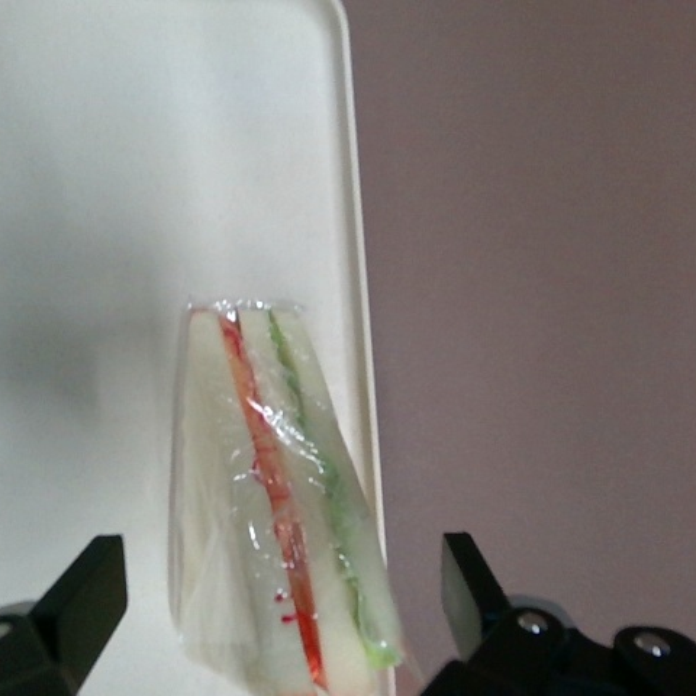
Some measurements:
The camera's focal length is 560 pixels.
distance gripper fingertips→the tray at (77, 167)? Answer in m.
0.173 metres
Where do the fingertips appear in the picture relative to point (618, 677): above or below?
above
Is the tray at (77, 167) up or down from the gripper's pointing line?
up
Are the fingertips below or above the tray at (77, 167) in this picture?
below
